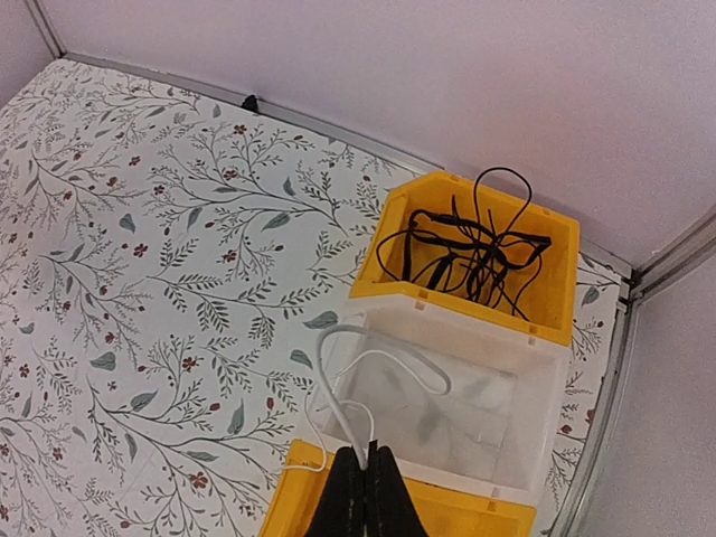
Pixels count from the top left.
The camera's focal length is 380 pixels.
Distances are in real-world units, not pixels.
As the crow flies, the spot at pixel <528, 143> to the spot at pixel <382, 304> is 233mm.
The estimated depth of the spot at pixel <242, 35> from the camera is 403mm.
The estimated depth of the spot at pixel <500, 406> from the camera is 307mm.
